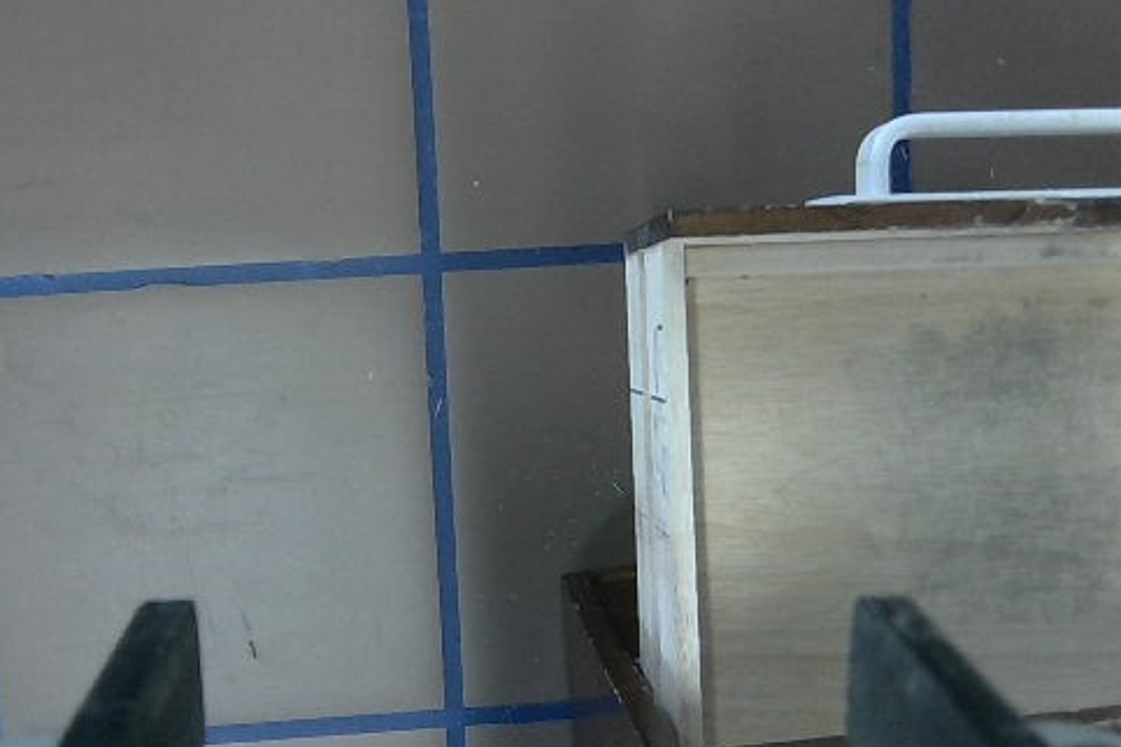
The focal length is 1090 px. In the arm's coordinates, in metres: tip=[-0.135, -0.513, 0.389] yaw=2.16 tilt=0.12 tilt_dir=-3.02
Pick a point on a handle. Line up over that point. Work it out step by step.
Handle: at (1010, 122)
Spot straight below the gripper: (444, 350)
Offset right in the image ≈ 0.203 m
Offset up in the image ≈ 0.094 m
Image right, in the arm's axes = (cos(yaw), sin(yaw)) = (cos(2.16), sin(2.16)) = (-0.556, 0.831)
Image up, in the arm's axes = (-sin(yaw), cos(yaw)) = (-0.831, -0.556)
Move = offset right × image right + offset up × image up = 0.203 × (-0.556, 0.831) + 0.094 × (-0.831, -0.556) = (-0.191, 0.116) m
Target = tip + move = (-0.135, -0.513) + (-0.191, 0.116) = (-0.326, -0.397) m
Distance to move = √((-0.191)² + 0.116²) = 0.223 m
Lined up to begin with (within 0.02 m)? 0.223 ≥ 0.02, so no
